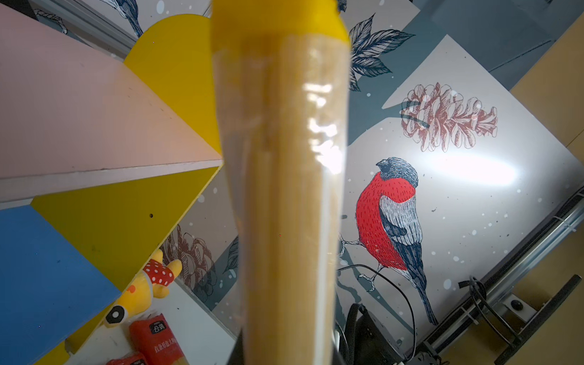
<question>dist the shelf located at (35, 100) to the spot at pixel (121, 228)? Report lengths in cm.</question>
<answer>27.8 centimeters</answer>
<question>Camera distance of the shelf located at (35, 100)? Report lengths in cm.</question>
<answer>13.9 centimeters</answer>
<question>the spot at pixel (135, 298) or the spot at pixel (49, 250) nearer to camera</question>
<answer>The spot at pixel (49, 250)</answer>
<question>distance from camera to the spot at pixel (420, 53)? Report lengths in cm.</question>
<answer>61.7 centimeters</answer>
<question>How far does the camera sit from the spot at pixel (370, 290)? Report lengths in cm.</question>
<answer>70.3 centimeters</answer>
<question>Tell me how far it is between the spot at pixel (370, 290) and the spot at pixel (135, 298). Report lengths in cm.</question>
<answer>59.0 centimeters</answer>
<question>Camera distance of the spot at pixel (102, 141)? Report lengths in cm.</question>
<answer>15.7 centimeters</answer>
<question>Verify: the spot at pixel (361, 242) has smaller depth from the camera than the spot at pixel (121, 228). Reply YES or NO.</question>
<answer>NO</answer>
